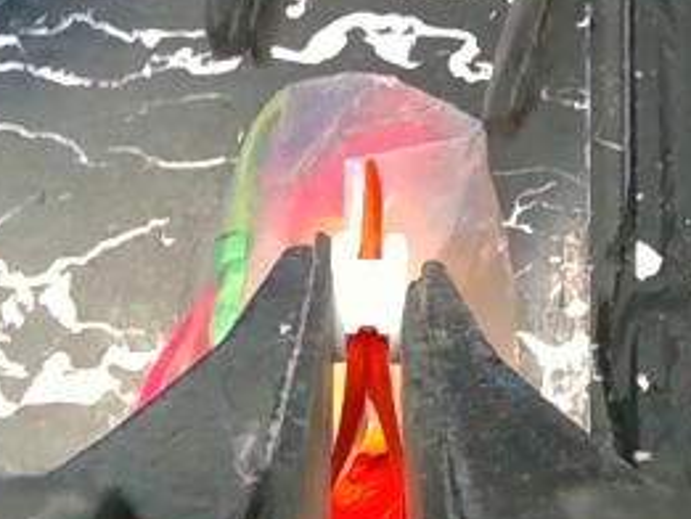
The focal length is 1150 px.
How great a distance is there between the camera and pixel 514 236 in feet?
1.392

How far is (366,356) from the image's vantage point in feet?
0.443

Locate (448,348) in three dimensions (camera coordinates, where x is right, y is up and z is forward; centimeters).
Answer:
(1.0, -0.8, 11.1)

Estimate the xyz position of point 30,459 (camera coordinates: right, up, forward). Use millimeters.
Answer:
(-104, -66, 393)

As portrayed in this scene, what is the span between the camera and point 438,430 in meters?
0.092

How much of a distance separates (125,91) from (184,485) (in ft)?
1.249

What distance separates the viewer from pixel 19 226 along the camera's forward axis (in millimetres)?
422

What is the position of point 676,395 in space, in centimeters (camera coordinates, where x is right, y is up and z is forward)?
(11.7, -4.7, 40.5)

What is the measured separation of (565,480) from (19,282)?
359 mm

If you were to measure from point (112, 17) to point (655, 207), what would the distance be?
22.6cm

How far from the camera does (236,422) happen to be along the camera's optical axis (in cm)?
9.3

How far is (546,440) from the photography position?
8.8cm

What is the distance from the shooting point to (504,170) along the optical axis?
1.433 feet

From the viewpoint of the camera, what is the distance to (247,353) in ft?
0.362

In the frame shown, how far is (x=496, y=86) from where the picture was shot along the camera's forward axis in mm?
142
